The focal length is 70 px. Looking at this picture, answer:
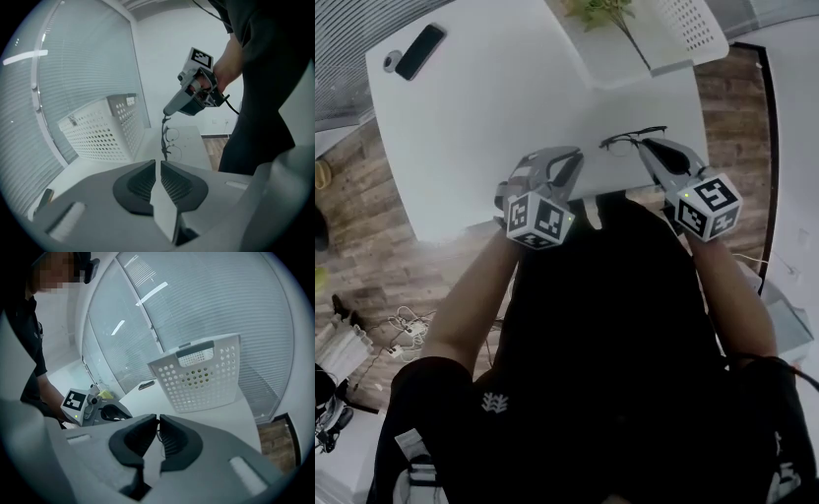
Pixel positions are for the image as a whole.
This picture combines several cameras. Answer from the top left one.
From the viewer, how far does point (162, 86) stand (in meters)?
1.029

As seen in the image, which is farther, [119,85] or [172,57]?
[172,57]

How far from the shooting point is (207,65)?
4.85 inches

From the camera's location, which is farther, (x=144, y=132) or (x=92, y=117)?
(x=144, y=132)

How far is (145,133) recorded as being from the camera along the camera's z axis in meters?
0.415

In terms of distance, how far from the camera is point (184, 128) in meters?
0.383

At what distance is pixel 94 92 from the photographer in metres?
0.409

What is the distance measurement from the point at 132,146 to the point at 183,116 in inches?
44.22

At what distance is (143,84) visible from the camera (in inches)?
41.01

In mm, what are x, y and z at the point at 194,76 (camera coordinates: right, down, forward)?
(81, -110, 138)

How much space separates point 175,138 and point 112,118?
25.4 centimetres

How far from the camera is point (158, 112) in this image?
1.210m

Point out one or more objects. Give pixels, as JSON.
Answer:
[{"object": "glasses", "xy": [167, 140]}]

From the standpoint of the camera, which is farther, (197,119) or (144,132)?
(197,119)

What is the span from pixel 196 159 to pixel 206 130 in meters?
1.376

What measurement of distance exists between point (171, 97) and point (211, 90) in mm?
1010

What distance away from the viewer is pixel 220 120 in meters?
1.160

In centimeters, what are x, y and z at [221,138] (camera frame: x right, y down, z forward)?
(137.4, 28.1, 131.1)
